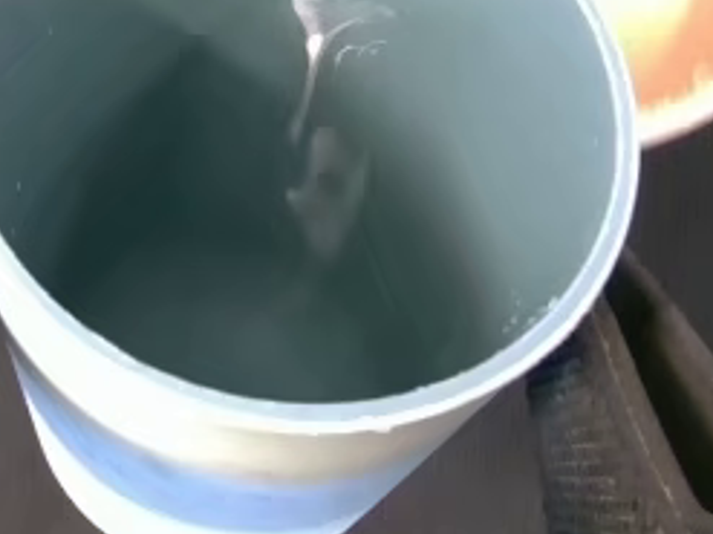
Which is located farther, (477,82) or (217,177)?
(217,177)

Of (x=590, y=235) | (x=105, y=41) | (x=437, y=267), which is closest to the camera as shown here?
(x=590, y=235)

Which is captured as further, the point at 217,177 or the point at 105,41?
the point at 217,177

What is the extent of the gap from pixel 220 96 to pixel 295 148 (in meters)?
0.015

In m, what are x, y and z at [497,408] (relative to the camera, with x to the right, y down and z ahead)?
(0.036, 0.038, 0.263)

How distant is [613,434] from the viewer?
9.7cm

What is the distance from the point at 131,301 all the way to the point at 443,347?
55 millimetres

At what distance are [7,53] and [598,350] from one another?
72mm

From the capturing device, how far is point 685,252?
250 mm

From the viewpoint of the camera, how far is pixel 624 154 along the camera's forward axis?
9.6cm

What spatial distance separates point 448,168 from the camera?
133 millimetres

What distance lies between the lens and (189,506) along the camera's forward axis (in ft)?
0.341

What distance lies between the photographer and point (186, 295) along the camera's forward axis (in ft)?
0.534

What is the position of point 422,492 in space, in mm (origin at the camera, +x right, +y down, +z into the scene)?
(17, 63, 271)

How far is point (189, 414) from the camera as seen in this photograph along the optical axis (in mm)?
77

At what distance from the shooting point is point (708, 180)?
247 millimetres

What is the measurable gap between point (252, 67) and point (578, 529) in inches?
2.99

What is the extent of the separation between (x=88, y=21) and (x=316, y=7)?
3.1 centimetres

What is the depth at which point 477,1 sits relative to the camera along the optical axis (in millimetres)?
116

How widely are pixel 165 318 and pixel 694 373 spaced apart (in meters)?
0.089

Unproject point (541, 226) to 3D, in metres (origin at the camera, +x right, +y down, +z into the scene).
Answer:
(0.021, -0.005, 0.115)

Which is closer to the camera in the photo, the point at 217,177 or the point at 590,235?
the point at 590,235

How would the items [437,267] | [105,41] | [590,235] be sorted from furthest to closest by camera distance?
[437,267] > [105,41] > [590,235]
